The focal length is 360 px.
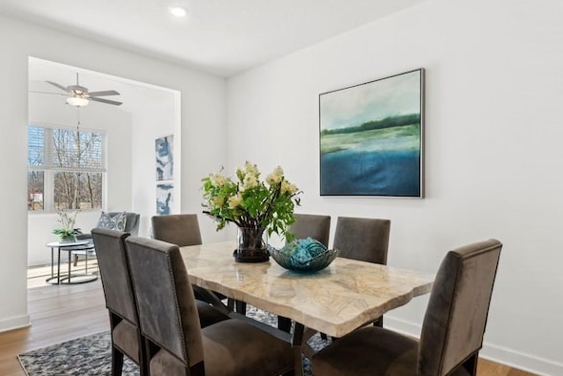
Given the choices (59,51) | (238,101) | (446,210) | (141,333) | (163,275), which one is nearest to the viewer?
(163,275)

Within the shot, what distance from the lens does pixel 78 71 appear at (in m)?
3.41

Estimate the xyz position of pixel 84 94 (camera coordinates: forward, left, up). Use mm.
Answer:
(4306, 2362, 1111)

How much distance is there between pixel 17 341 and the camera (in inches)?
105

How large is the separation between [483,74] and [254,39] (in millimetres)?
2000

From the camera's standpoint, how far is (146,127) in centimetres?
631

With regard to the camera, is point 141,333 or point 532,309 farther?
point 532,309

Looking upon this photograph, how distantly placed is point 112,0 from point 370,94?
6.97 feet

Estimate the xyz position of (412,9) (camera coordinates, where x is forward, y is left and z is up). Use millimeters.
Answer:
(2855, -1024, 1392)

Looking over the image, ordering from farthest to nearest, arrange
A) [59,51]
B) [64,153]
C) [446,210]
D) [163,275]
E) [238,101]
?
[64,153] → [238,101] → [59,51] → [446,210] → [163,275]

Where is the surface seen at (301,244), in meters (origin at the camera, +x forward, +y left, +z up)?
(1.84, -0.10, -0.29)

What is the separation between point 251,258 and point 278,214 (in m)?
0.31

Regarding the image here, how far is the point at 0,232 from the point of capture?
2896 mm

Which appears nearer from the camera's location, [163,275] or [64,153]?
[163,275]

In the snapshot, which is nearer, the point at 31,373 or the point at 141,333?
the point at 141,333

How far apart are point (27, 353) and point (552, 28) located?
13.2 ft

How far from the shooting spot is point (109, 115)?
636 cm

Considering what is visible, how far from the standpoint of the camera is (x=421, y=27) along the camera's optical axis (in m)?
2.81

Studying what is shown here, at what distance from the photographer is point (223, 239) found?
455 cm

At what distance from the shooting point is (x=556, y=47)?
2208 mm

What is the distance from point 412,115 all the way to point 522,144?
0.77 metres

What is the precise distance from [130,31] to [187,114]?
1.15m

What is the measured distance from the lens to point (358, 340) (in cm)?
155
